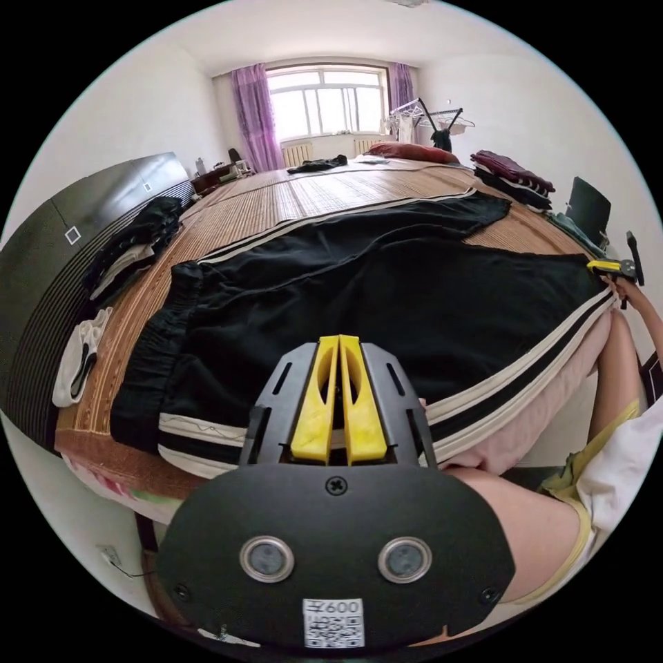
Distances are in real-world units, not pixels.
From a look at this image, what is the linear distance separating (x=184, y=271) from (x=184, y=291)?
0.051 metres

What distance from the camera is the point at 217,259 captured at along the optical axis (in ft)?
1.353

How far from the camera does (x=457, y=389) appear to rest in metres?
0.193

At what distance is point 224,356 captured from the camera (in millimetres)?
233

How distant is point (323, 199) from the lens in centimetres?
63.7

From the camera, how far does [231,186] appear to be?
4.547ft

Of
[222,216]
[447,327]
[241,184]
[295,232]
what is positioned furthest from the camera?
[241,184]

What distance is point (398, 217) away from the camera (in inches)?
17.69

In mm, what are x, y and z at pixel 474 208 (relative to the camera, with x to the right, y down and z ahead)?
(547, -501, 551)

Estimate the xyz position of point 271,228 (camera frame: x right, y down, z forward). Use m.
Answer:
(-0.182, -0.303, 0.485)

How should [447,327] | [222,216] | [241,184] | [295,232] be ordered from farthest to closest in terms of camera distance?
[241,184], [222,216], [295,232], [447,327]

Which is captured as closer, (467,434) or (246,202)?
(467,434)

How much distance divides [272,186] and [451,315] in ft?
3.982

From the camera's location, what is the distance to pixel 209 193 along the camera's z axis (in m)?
1.631

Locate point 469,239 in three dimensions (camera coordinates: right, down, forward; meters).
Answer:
(0.355, -0.255, 0.407)

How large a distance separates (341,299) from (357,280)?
4.5 centimetres

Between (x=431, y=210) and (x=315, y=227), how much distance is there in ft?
1.255

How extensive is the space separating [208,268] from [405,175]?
3.855 ft

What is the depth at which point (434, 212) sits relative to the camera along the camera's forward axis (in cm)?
50.1

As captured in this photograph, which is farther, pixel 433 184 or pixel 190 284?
pixel 433 184

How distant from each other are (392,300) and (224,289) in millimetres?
295

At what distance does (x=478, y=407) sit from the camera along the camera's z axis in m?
0.175

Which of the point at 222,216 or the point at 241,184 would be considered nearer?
the point at 222,216
